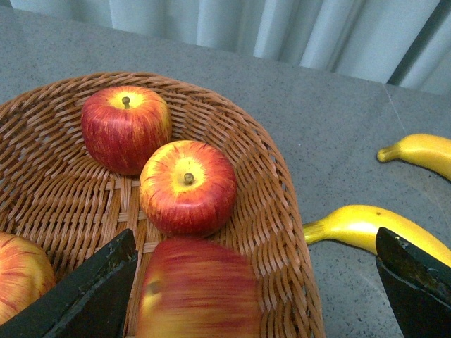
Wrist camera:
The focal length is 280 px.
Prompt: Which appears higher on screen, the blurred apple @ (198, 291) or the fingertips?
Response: the fingertips

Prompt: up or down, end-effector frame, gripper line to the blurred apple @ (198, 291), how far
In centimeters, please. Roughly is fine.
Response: down: 6

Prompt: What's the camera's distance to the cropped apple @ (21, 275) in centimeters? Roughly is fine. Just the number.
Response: 14

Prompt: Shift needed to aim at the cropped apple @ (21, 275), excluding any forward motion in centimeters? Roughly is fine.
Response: left: 11, down: 4

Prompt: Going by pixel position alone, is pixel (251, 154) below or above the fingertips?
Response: above

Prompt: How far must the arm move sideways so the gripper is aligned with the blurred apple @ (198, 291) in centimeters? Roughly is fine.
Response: left: 2

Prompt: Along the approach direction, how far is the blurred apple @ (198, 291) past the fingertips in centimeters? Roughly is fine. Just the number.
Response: 2

